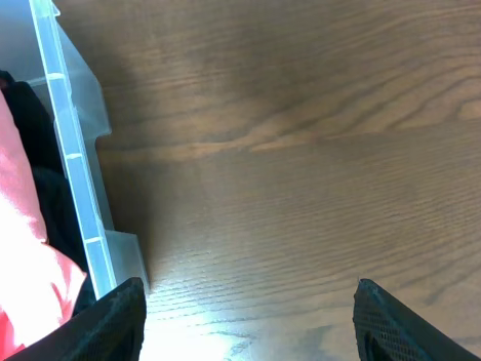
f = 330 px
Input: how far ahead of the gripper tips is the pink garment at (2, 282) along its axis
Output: Approximately 6.1 centimetres.
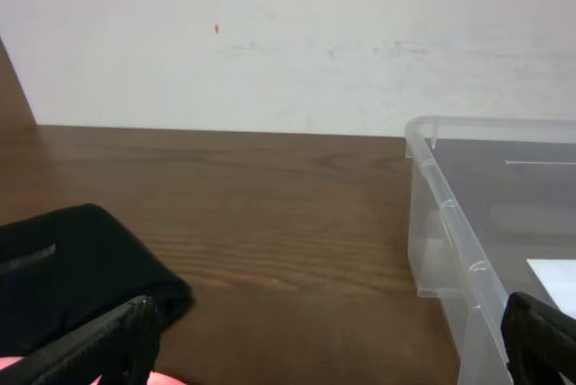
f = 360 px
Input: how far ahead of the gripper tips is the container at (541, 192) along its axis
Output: Approximately 25.3 centimetres.
